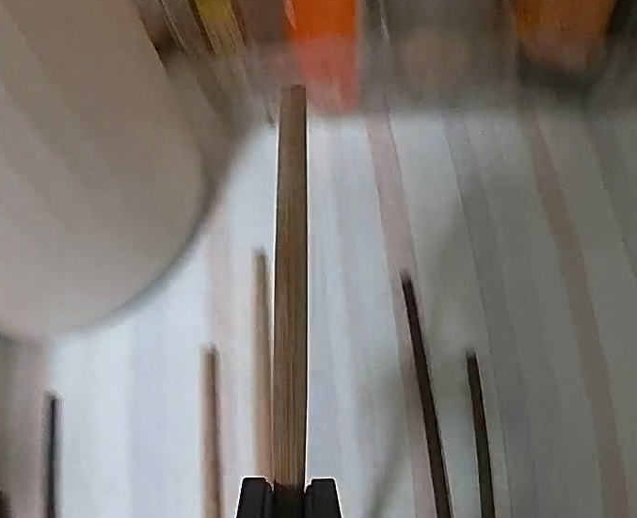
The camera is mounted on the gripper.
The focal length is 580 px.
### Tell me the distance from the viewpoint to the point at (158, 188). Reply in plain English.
Around 22.9 centimeters.

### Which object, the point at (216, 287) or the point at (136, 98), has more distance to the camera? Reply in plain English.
The point at (216, 287) is further.

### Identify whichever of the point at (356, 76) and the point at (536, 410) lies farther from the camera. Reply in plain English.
It's the point at (356, 76).

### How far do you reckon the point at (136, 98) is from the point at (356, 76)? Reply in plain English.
Estimated: 12.3 centimeters.

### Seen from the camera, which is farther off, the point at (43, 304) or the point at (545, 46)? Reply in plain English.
Probably the point at (545, 46).

